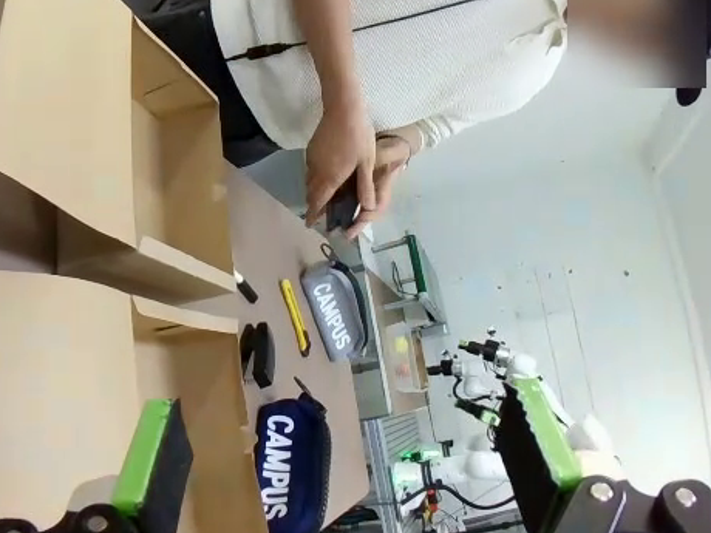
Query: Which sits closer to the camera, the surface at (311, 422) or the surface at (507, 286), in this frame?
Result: surface at (311, 422)
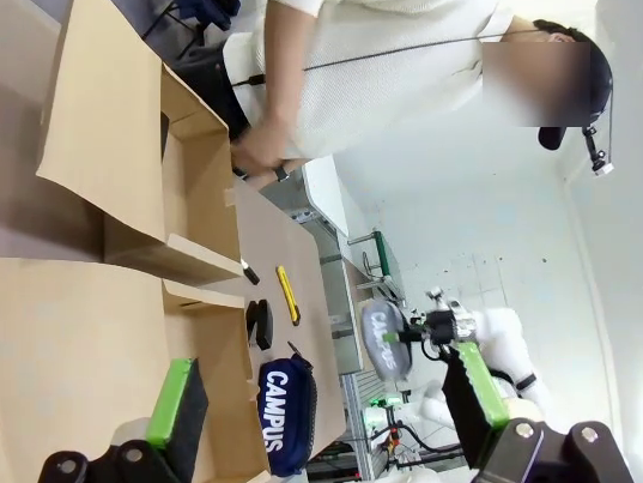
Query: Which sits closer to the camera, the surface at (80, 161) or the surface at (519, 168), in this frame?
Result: surface at (80, 161)
